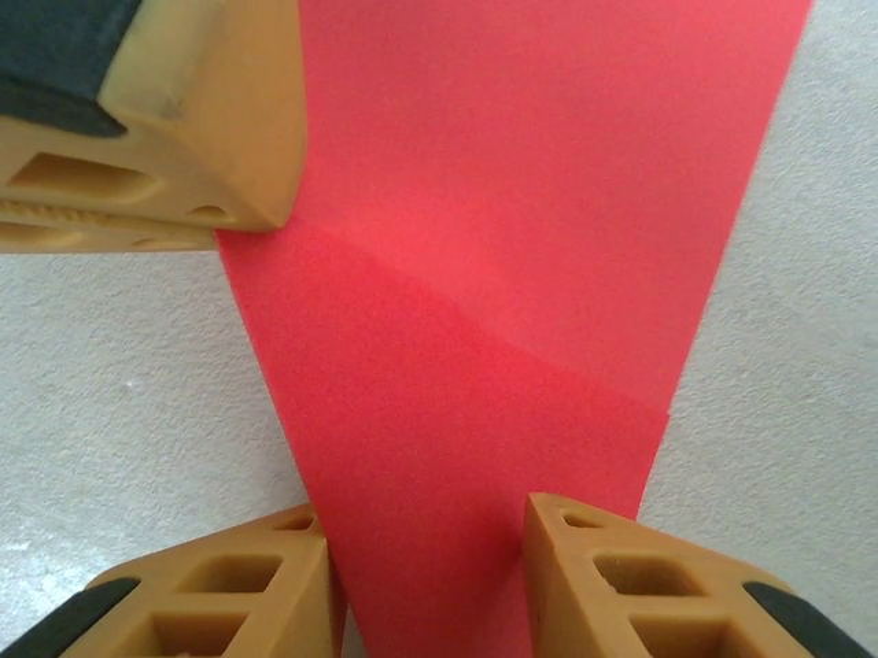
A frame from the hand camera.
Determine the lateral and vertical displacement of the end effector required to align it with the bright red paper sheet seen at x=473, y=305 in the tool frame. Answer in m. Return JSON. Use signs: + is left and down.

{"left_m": -0.006, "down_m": -0.030}

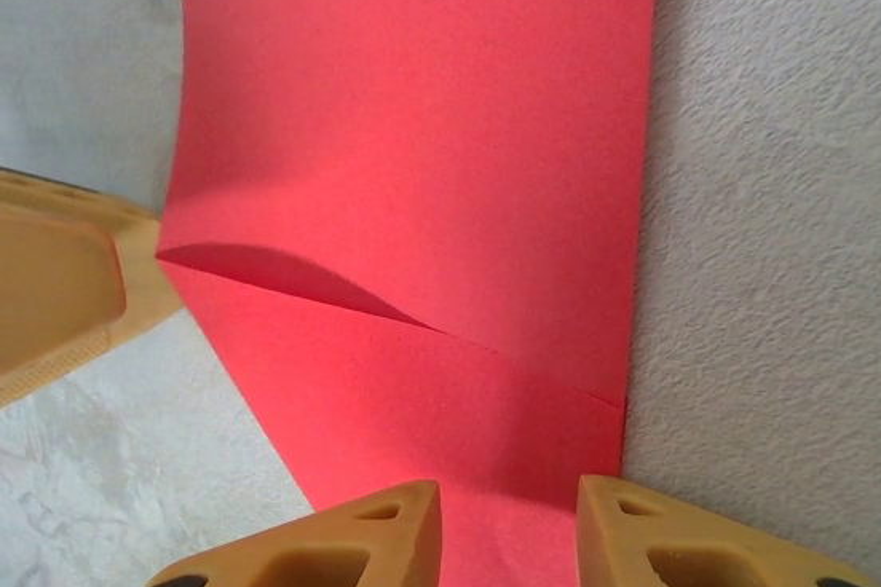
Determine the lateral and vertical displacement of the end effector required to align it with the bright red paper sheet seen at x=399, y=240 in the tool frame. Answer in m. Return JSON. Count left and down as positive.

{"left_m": 0.019, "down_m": -0.032}

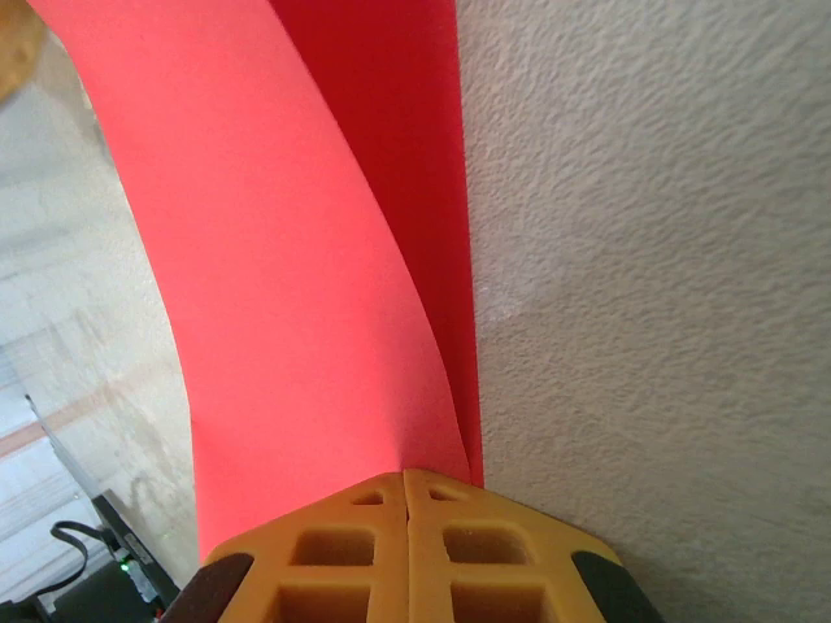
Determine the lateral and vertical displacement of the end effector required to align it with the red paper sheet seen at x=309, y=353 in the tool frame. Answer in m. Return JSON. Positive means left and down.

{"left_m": 0.020, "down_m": -0.021}

